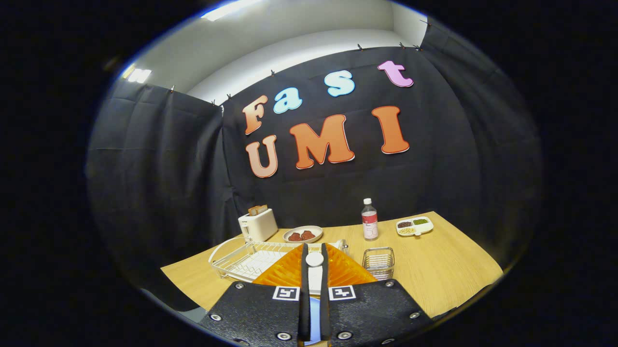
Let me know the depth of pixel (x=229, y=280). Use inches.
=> 14.1
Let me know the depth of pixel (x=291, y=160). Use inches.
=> 37.7
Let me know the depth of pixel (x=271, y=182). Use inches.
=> 40.2
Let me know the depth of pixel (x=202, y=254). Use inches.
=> 21.7
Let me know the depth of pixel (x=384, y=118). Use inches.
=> 29.5
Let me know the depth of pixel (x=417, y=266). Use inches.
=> 11.7
